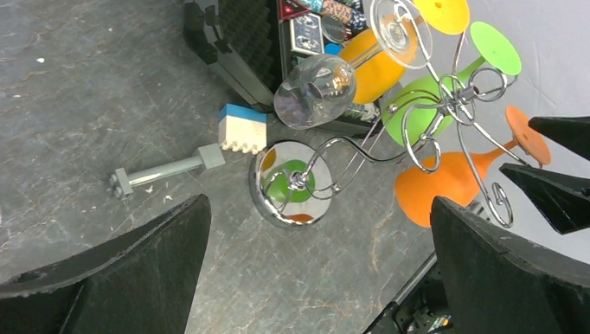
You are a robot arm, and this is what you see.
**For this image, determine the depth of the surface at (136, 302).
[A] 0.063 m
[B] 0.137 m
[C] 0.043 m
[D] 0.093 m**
D

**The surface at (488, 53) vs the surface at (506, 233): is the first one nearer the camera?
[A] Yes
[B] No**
B

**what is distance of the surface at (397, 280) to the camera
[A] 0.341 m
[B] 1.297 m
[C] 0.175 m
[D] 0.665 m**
D

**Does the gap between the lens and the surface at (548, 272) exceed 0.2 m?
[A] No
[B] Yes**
A

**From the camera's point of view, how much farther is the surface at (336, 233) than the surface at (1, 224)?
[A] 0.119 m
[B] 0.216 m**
B

